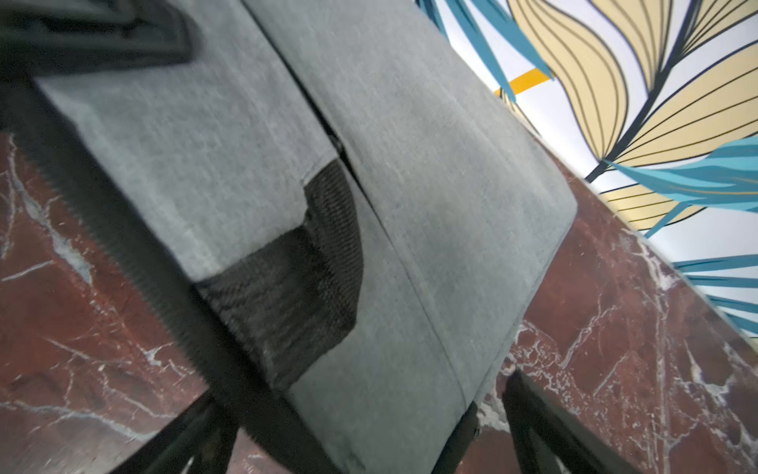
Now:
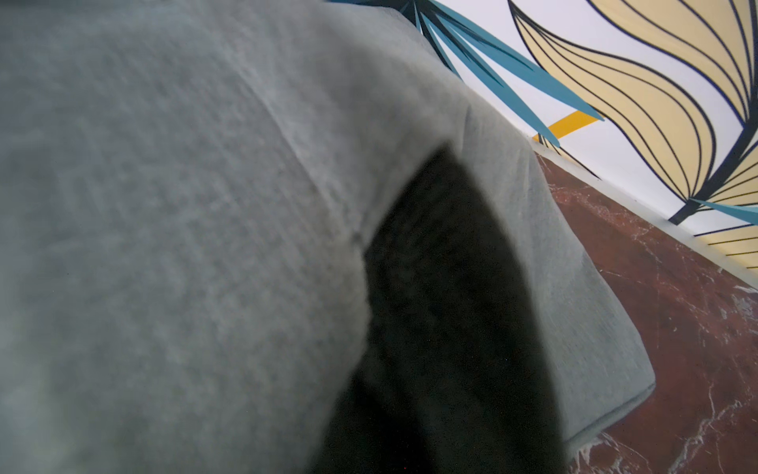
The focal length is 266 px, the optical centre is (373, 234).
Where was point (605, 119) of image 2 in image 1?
[555, 78]
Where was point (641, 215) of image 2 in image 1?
[568, 168]
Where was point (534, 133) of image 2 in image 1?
[497, 87]
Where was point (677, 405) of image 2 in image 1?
[578, 306]
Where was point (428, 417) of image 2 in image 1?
moved
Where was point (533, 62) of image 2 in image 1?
[508, 13]
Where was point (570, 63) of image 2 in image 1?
[537, 19]
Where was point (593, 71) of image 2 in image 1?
[553, 29]
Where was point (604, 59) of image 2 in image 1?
[562, 17]
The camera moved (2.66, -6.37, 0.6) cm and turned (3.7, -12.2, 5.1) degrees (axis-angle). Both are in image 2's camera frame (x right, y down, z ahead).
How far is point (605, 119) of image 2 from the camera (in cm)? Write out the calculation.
Match in image 1: (555, 78)
Lens distortion: small, but non-square pixels can throw off triangulation
Depth: about 25.8 cm
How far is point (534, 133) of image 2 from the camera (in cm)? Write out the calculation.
Match in image 1: (497, 87)
Lens distortion: small, but non-square pixels can throw off triangulation
Depth: about 30.7 cm
